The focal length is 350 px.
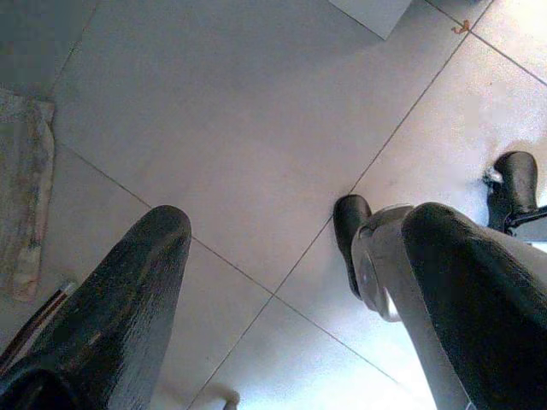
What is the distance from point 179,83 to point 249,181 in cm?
21.5

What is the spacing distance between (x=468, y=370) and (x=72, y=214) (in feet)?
2.396

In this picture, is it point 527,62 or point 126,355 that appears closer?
point 126,355

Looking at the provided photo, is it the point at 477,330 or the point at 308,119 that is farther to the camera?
the point at 308,119

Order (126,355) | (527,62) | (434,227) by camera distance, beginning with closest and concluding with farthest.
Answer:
(126,355) < (434,227) < (527,62)

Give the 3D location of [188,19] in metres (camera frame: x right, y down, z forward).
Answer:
(-0.154, -0.325, 0.607)

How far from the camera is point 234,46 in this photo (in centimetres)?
60.1

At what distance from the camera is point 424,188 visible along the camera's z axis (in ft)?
1.946

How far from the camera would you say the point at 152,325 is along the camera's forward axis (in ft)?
0.244

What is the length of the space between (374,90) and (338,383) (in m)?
0.530

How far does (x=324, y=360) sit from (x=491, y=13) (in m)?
0.653

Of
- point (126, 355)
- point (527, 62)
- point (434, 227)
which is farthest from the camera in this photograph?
point (527, 62)

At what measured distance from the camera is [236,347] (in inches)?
25.76

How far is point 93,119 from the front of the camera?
647 mm

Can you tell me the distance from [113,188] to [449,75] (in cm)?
62.2

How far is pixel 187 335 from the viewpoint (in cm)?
66.1

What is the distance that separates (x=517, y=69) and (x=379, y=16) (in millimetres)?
244

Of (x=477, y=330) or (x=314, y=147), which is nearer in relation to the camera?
(x=477, y=330)

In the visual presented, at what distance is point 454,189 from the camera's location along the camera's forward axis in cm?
58.8

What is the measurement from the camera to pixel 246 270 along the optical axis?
637mm

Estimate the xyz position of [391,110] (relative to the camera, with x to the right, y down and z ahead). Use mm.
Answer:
(193, -159, 585)

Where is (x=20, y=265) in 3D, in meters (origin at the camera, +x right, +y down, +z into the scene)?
(-0.494, 0.117, 0.671)

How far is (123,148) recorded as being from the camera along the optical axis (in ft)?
2.106
